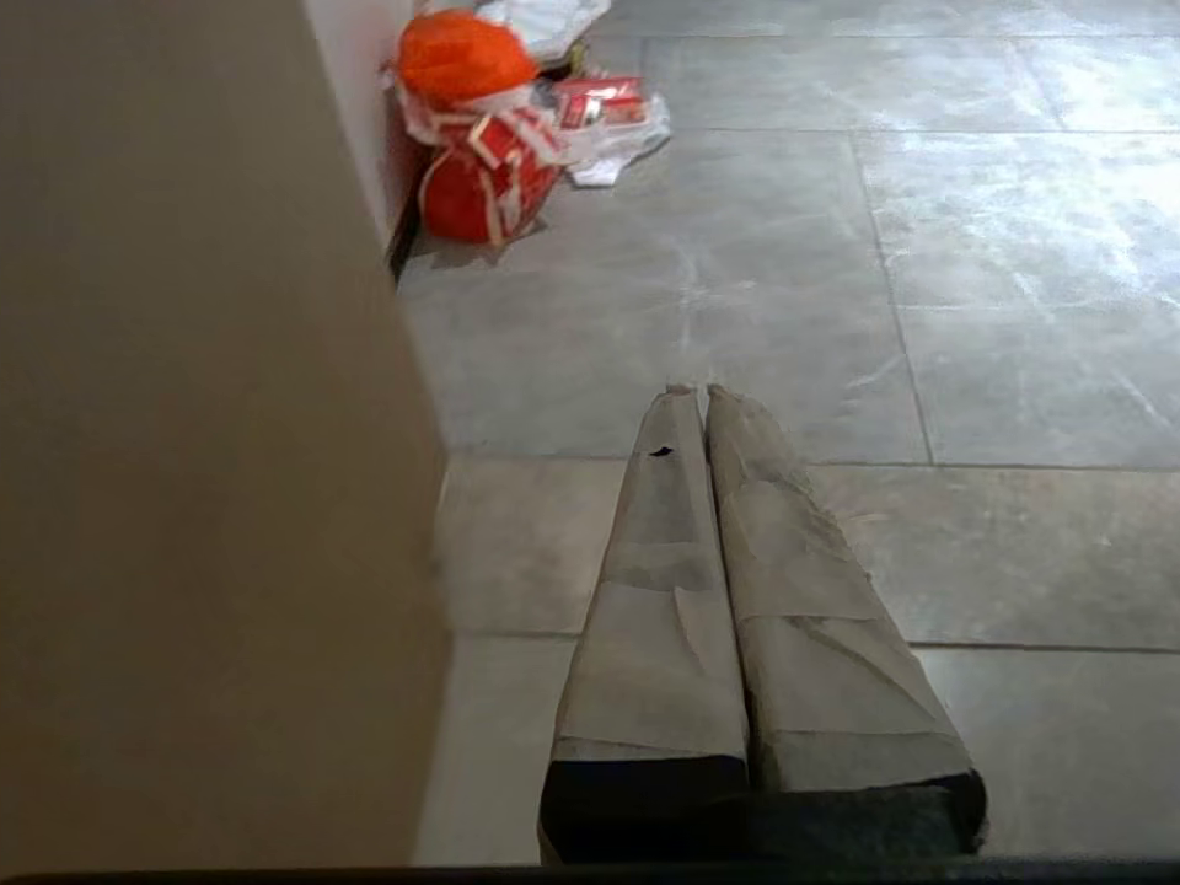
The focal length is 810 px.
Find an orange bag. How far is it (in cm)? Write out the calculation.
Location: (464, 63)
Edge pixels: (399, 70), (517, 38)
Size in pixels = sqrt((517 - 399)^2 + (70 - 38)^2) = 122 px
True size ≈ 17.5 cm
Distance from the camera = focal length * true size / size in pixels = 810 * 17.5 / 122 = 116.2 cm
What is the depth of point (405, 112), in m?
1.141
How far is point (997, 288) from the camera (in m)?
1.204
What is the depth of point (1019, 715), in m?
0.787
